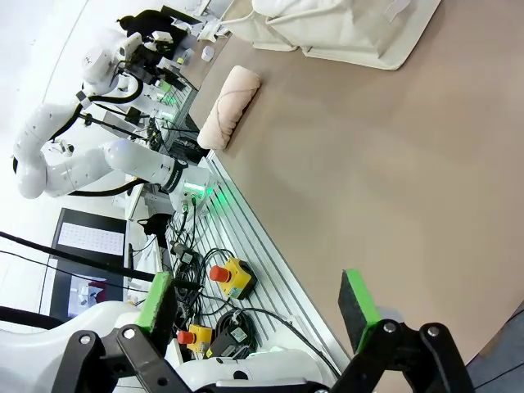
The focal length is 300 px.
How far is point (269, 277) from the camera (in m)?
0.678
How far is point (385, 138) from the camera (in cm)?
36.2
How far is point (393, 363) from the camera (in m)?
0.088
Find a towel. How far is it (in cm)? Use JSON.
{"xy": [229, 106], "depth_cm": 67.4}
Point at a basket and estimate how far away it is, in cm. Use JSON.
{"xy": [344, 29], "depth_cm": 34.3}
